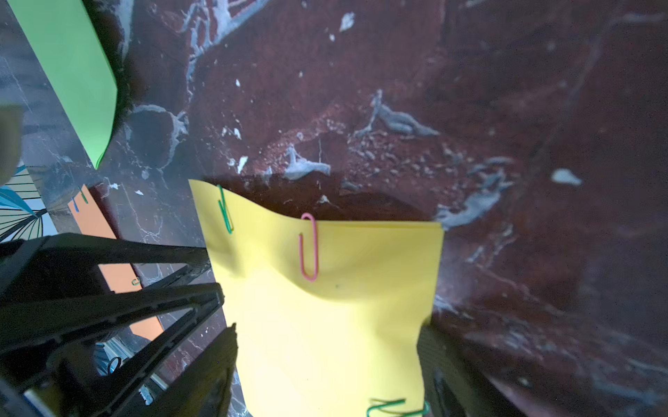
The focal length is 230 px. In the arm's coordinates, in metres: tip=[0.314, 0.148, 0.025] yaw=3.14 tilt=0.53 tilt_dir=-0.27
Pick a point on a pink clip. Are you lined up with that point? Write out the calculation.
Pink clip: pixel (307, 214)
Where the gripper would land: (347, 311)
Offset right in the picture ~ -0.023 m
Offset up in the picture ~ 0.039 m
Picture right, in the arm's axes = (cos(yaw), sin(yaw)) = (cos(3.14), sin(3.14)) = (-1.000, 0.002)
Picture up, in the arm's axes = (-sin(yaw), cos(yaw)) = (-0.002, -1.000)
Move = offset right * picture right + offset up * picture up = -0.023 * (-1.000, 0.002) + 0.039 * (-0.002, -1.000) = (0.023, -0.039) m
Goal = tip + move = (0.314, 0.148) + (0.023, -0.039) = (0.337, 0.109) m
Length of the move = sqrt(0.023**2 + (-0.039)**2) = 0.045 m
Lined up (within 0.02 m)? 0.045 >= 0.02, so no
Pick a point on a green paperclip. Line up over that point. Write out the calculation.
Green paperclip: pixel (400, 401)
Where the gripper would land: (347, 311)
Offset right in the picture ~ 0.027 m
Offset up in the picture ~ -0.039 m
Picture right, in the arm's axes = (cos(yaw), sin(yaw)) = (cos(3.14), sin(3.14)) = (-1.000, 0.002)
Picture up, in the arm's axes = (-sin(yaw), cos(yaw)) = (-0.002, -1.000)
Move = offset right * picture right + offset up * picture up = 0.027 * (-1.000, 0.002) + (-0.039) * (-0.002, -1.000) = (-0.027, 0.039) m
Goal = tip + move = (0.314, 0.148) + (-0.027, 0.039) = (0.287, 0.187) m
Length of the move = sqrt((-0.027)**2 + 0.039**2) = 0.047 m
Lined up to begin with (within 0.02 m)? 0.047 >= 0.02, so no
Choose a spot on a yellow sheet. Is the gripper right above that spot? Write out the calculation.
Yellow sheet: pixel (328, 335)
Where the gripper would land: (347, 311)
Offset right in the picture ~ -0.012 m
Offset up in the picture ~ -0.021 m
Picture right, in the arm's axes = (cos(yaw), sin(yaw)) = (cos(3.14), sin(3.14)) = (-1.000, 0.002)
Picture up, in the arm's axes = (-sin(yaw), cos(yaw)) = (-0.002, -1.000)
Move = offset right * picture right + offset up * picture up = -0.012 * (-1.000, 0.002) + (-0.021) * (-0.002, -1.000) = (0.012, 0.021) m
Goal = tip + move = (0.314, 0.148) + (0.012, 0.021) = (0.326, 0.169) m
Length of the move = sqrt(0.012**2 + 0.021**2) = 0.024 m
Lined up (within 0.02 m)? 0.024 >= 0.02, so no
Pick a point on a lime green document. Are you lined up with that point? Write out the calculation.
Lime green document: pixel (56, 25)
Where the gripper would land: (347, 311)
Offset right in the picture ~ -0.253 m
Offset up in the picture ~ 0.143 m
Picture right, in the arm's axes = (cos(yaw), sin(yaw)) = (cos(3.14), sin(3.14)) = (-1.000, 0.002)
Picture up, in the arm's axes = (-sin(yaw), cos(yaw)) = (-0.002, -1.000)
Move = offset right * picture right + offset up * picture up = -0.253 * (-1.000, 0.002) + 0.143 * (-0.002, -1.000) = (0.253, -0.144) m
Goal = tip + move = (0.314, 0.148) + (0.253, -0.144) = (0.567, 0.004) m
Length of the move = sqrt(0.253**2 + (-0.144)**2) = 0.291 m
Lined up (within 0.02 m)? 0.291 >= 0.02, so no
